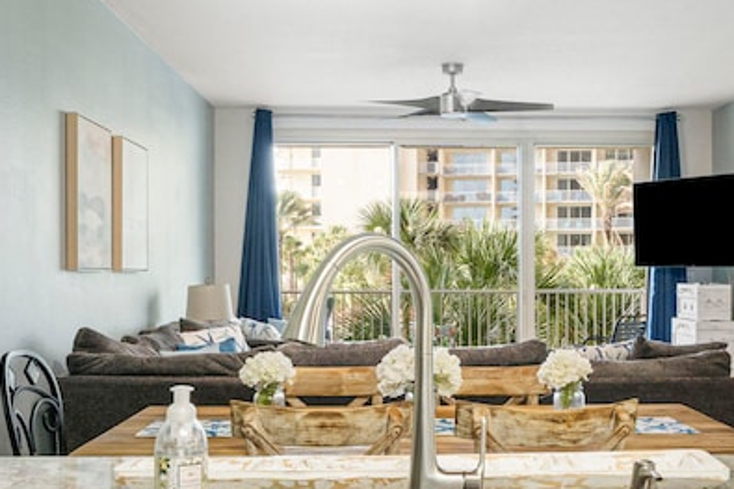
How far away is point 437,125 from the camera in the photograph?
8450mm

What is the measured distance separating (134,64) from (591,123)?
4419 mm

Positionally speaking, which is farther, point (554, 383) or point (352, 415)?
point (554, 383)

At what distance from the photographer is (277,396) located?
9.55 feet

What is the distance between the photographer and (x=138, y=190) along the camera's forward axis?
5.67 m

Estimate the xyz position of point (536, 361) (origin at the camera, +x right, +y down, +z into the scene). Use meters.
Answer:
(0.68, 0.47, 3.68)

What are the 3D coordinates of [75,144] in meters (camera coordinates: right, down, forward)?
(-1.37, -0.47, 4.49)

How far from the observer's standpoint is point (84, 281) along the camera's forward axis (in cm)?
477

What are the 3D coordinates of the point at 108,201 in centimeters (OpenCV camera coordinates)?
(-137, -22, 505)

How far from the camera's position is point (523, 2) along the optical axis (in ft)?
16.1

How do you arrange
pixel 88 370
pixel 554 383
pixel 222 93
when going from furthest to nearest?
1. pixel 222 93
2. pixel 88 370
3. pixel 554 383

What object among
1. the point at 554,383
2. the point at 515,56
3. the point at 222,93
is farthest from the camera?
the point at 222,93

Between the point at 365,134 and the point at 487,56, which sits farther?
the point at 365,134

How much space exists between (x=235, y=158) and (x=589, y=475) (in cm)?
726

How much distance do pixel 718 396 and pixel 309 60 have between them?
377cm

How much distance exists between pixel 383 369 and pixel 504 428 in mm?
400

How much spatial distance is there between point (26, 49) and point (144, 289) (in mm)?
2190

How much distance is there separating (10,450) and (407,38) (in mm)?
3243

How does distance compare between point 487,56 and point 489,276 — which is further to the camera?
point 489,276

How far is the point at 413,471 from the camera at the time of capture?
1.21 metres

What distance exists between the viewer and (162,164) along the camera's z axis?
21.3ft

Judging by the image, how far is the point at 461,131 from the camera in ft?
27.7

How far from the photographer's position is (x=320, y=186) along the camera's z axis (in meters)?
8.88
